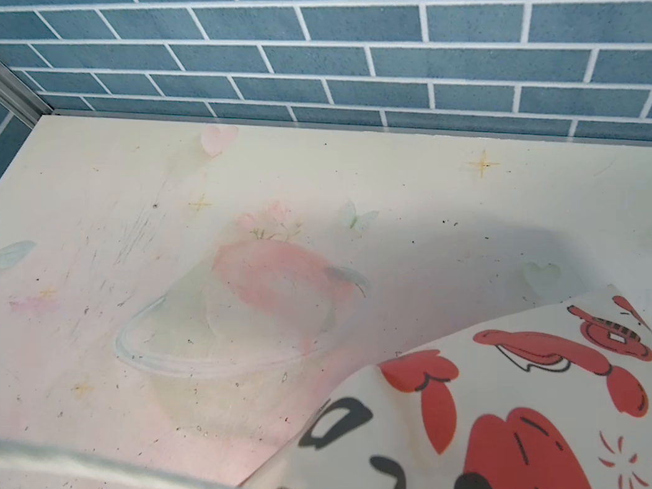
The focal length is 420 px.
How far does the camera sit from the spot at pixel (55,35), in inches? I'd estimate 23.7 inches.
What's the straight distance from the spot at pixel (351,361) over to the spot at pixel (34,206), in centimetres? 48.8 centimetres
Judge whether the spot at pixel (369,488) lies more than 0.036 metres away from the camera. Yes.
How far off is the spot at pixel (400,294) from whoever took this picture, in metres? Approximately 0.398 metres.
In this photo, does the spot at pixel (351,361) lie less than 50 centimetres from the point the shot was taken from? Yes.
